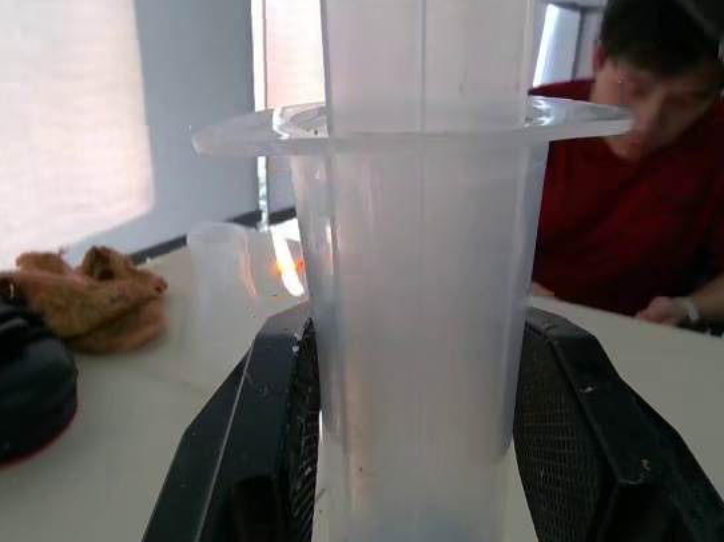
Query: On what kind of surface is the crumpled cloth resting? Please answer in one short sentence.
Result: The cloth is resting on a pale, off-white tabletop.
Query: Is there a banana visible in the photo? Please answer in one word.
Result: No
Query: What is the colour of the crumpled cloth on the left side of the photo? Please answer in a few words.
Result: Brownish orange
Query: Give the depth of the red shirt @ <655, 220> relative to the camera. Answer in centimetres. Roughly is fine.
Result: approx. 88cm
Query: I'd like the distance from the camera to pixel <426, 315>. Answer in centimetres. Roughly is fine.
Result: approx. 8cm
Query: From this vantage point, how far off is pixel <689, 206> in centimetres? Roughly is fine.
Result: approx. 87cm
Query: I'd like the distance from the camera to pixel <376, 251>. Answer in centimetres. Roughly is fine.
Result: approx. 7cm
